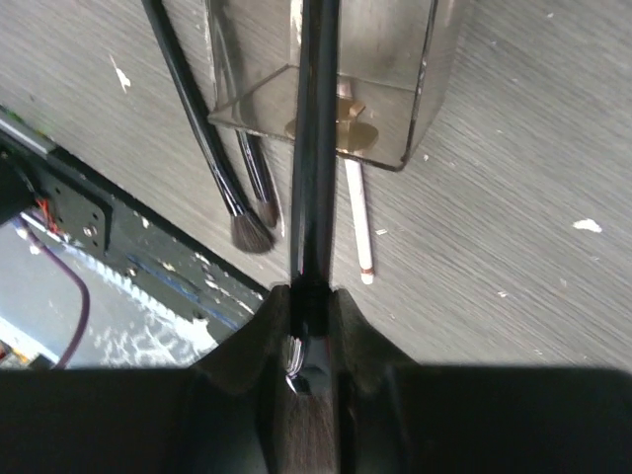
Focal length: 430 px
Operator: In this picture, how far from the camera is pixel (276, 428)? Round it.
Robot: 8 cm, roughly.
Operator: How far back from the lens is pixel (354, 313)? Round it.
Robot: The camera is 11 cm from pixel (354, 313).
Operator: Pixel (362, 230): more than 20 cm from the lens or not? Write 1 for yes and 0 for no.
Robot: 1
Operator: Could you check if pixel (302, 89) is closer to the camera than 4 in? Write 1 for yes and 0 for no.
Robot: 0
